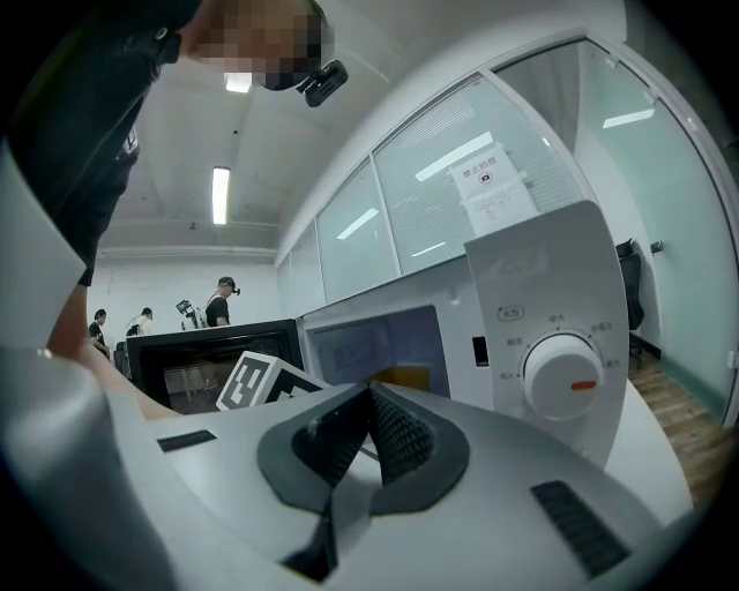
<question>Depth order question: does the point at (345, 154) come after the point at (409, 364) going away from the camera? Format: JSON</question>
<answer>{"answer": true}</answer>
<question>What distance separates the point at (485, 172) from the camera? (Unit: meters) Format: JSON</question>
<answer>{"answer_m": 0.691}</answer>
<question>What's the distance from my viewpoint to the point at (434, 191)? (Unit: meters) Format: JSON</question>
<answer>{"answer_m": 0.923}</answer>
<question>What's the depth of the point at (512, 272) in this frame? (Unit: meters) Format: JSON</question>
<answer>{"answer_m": 0.075}</answer>
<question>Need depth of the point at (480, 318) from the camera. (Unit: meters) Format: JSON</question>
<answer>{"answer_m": 0.115}</answer>
